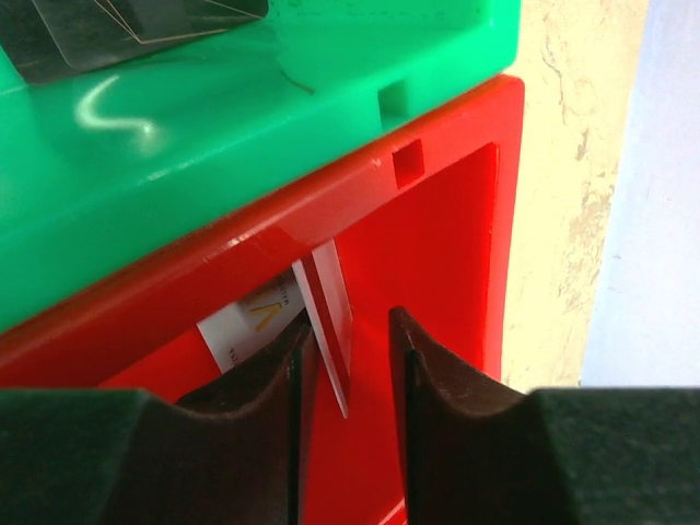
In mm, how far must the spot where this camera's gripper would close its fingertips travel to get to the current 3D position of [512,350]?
258

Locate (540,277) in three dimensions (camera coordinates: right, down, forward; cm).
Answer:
(14.6, 0.7, 34.1)

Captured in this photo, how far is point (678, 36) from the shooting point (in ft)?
0.953

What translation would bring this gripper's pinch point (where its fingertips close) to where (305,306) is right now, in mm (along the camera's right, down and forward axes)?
(-15, -4, -17)

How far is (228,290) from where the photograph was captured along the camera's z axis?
0.225 feet

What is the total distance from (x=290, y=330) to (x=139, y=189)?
66 millimetres

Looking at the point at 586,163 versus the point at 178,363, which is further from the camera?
the point at 586,163

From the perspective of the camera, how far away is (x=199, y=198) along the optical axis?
0.202 feet

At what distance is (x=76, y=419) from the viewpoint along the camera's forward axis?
0.108 ft

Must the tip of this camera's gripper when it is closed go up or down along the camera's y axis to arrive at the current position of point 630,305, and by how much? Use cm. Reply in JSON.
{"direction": "down", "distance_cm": 2.4}

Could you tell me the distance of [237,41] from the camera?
10.2cm

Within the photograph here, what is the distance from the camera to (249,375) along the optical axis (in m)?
0.085

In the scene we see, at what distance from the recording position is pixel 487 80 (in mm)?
85

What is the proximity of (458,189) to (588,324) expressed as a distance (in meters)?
0.465

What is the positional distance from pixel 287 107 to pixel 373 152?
17mm

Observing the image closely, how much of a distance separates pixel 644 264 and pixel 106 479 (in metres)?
0.484

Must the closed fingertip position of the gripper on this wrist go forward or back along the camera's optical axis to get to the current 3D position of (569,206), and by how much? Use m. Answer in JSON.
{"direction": "forward", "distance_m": 0.175}

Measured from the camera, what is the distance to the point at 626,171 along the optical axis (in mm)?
367

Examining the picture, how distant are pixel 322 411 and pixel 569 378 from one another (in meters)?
0.471

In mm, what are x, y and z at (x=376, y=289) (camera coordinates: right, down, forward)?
(7, 8, 165)

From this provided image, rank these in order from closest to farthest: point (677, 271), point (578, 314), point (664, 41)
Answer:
point (664, 41), point (677, 271), point (578, 314)

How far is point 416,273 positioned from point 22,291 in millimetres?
104

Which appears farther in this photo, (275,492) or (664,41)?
(664,41)

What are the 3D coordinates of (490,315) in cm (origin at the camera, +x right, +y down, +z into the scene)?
(3.9, 1.4, 12.5)

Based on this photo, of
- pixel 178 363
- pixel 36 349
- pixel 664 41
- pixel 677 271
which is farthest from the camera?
pixel 677 271

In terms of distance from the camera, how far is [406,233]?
13.2 centimetres

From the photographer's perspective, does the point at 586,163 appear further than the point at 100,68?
Yes
